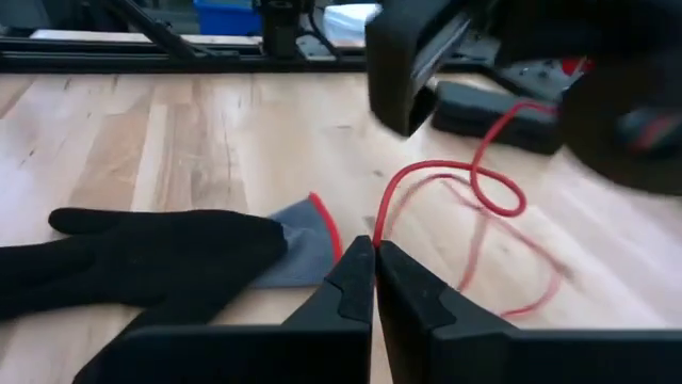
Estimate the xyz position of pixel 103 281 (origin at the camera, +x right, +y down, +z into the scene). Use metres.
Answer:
(-0.139, 0.051, 0.199)

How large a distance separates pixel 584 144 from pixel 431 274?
119mm

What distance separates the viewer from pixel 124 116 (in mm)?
369

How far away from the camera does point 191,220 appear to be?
242 mm

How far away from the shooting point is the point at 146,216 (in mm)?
246

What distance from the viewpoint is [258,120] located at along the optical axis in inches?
15.59

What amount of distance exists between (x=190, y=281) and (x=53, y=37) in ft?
1.75

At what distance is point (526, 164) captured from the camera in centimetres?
39.0

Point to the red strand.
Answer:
(485,187)

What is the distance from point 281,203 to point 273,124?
13.8cm

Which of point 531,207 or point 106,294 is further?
point 531,207

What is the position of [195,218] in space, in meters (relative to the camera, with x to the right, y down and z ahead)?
(-0.104, 0.017, 0.243)

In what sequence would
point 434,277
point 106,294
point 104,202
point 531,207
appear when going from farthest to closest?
point 531,207 > point 104,202 > point 106,294 > point 434,277

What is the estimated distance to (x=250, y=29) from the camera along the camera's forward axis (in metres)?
1.69

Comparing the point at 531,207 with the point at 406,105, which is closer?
the point at 406,105

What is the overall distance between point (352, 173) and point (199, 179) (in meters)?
0.14

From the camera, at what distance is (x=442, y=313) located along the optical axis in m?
0.06

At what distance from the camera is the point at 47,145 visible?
313 mm
